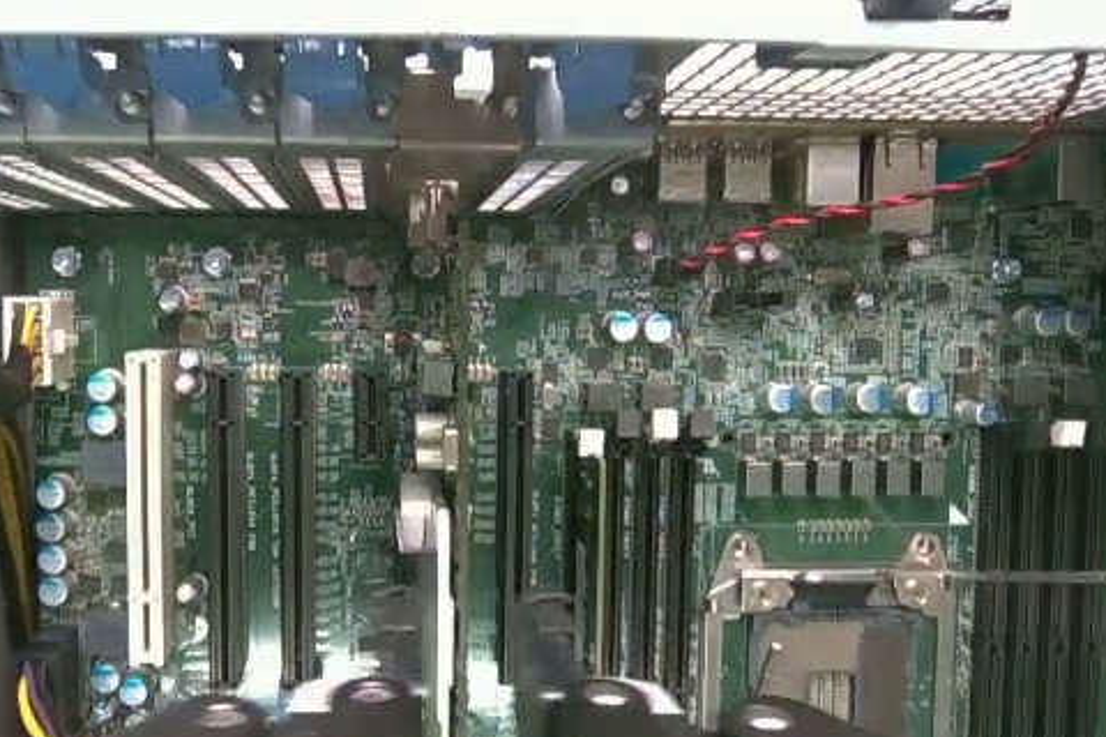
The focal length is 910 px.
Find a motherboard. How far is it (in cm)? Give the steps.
Position in the image: (680, 415)
Endpoints: (38, 547), (1095, 465)
Size in the image = sqrt((1095 - 38)^2 + (547 - 465)^2) = 1060 px
Physical size ≈ 31.0 cm
Depth = focal length * physical size / size in the image = 910 * 31.0 / 1060 = 26.6 cm
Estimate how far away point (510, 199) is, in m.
0.22
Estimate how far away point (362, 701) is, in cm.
10.5
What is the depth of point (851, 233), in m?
0.24
